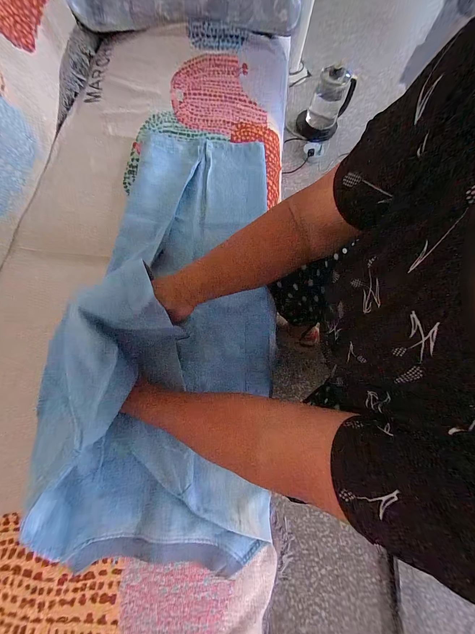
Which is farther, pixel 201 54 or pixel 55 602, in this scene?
pixel 201 54

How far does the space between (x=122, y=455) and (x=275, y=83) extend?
980mm

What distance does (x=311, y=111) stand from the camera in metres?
1.069

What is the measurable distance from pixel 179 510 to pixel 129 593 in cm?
11.0

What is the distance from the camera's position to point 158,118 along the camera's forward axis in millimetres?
582

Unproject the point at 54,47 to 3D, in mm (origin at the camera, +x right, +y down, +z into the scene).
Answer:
(-467, -688, 603)

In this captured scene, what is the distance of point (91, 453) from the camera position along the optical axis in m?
0.323

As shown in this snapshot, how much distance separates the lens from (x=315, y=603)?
64.1 cm

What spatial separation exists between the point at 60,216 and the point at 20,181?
0.494 feet

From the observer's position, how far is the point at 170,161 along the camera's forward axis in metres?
0.523

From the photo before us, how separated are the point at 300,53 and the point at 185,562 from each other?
195.0 cm

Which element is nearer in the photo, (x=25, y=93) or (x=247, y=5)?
(x=25, y=93)

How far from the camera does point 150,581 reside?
302 mm

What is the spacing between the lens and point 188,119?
58.7cm

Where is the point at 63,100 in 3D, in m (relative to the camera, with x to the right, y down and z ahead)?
(-0.460, -0.570, 0.621)

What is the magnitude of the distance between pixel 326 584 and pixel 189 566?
619mm

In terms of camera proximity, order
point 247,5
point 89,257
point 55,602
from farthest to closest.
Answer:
1. point 247,5
2. point 89,257
3. point 55,602

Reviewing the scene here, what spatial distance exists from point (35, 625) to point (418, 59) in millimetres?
1249

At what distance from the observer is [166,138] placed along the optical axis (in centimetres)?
55.2

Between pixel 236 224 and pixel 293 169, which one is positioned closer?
pixel 236 224

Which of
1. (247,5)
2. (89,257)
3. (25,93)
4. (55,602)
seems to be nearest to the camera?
(55,602)

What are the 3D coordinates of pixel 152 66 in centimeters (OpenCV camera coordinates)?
(-24.0, -70.4, 66.3)

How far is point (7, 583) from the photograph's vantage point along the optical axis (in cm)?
29.7
